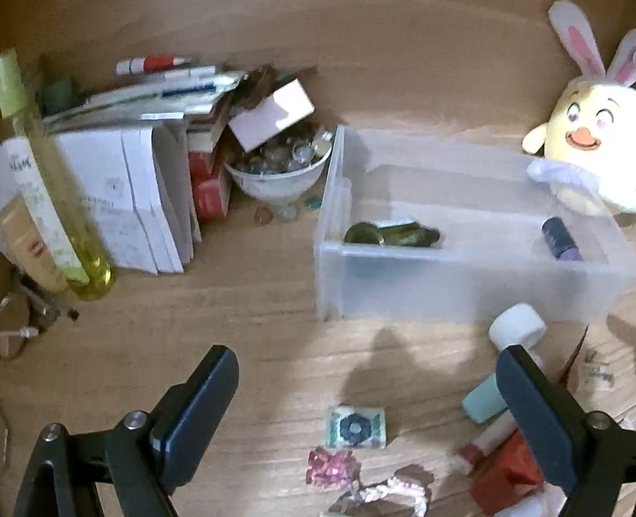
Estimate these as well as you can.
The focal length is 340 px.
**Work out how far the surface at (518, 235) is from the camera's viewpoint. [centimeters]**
31.1 centimeters

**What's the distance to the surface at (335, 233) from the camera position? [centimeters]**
22.2 centimeters

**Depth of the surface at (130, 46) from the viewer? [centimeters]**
26.6 centimeters

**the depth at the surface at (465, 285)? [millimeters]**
207 millimeters

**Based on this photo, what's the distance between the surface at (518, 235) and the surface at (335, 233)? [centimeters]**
21.6 centimeters

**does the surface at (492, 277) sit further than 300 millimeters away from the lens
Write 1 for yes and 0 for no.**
0

